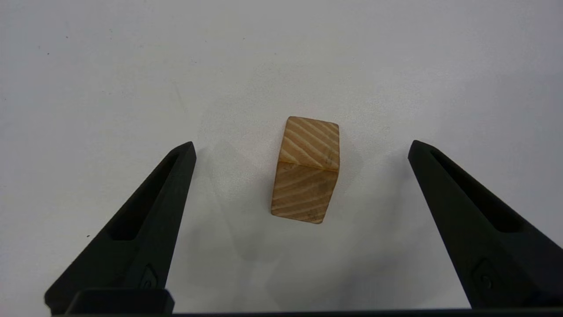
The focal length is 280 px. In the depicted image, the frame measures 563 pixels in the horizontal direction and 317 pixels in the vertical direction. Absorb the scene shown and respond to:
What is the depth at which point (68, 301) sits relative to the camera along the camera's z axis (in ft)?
0.192

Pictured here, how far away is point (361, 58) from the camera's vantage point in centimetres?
13.7

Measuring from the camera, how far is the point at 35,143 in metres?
0.133

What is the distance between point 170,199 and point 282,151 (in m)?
0.045

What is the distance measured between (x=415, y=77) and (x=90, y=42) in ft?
0.522

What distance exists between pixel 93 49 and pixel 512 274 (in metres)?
0.182

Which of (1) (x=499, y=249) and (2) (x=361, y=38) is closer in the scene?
(1) (x=499, y=249)

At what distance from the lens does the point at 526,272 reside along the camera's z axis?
63 mm

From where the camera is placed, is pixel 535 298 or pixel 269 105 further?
pixel 269 105

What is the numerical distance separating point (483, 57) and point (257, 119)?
0.375ft

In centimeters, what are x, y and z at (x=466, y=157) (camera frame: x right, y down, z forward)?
(8.6, -0.2, 13.4)

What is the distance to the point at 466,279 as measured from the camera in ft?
0.274

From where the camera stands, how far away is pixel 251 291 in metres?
0.129

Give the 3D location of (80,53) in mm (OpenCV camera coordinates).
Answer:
(-100, -53, 137)

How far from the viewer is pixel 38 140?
0.438 ft

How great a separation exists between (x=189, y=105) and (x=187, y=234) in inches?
2.40

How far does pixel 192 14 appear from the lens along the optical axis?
138 mm

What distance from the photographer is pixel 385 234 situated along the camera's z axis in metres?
0.131

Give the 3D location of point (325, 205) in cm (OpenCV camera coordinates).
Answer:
(1.7, 1.9, 12.3)

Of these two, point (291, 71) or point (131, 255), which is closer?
point (131, 255)

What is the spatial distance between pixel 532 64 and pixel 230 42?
0.148 metres
